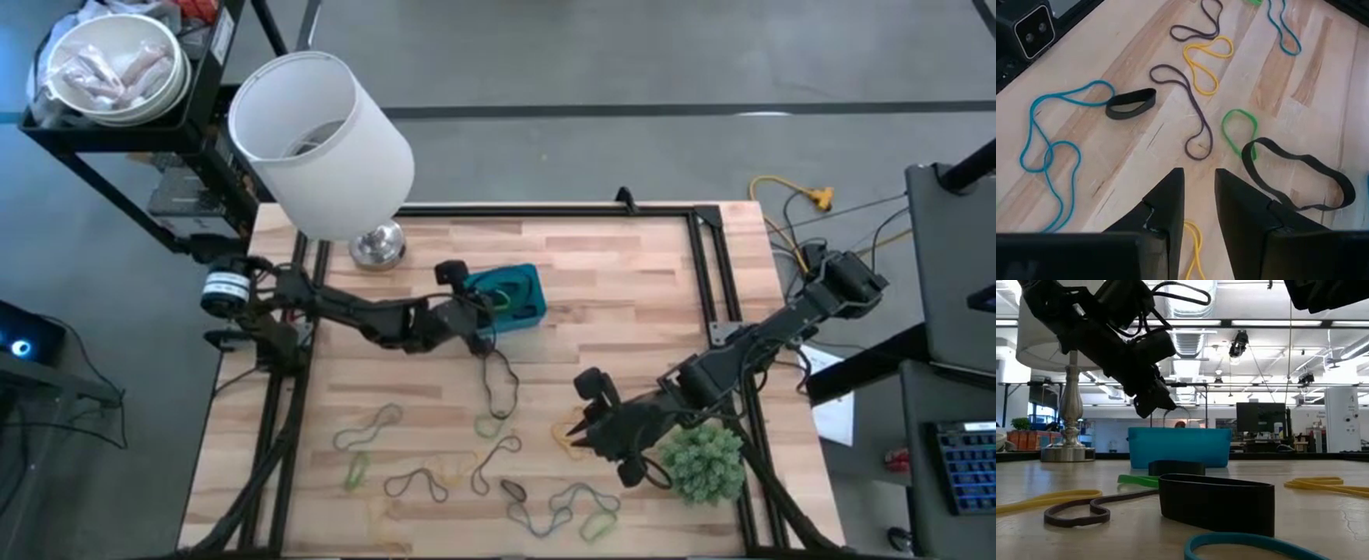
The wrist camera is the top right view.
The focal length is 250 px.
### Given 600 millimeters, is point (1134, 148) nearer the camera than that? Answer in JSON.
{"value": true}

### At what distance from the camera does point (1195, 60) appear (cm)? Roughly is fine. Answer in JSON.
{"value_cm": 33}

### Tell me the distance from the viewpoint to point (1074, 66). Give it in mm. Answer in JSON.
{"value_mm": 278}

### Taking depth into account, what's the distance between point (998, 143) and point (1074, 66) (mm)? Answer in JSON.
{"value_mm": 110}

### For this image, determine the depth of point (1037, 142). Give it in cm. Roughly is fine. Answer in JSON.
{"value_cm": 23}

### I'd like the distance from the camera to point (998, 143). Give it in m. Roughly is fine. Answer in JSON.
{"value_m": 0.23}

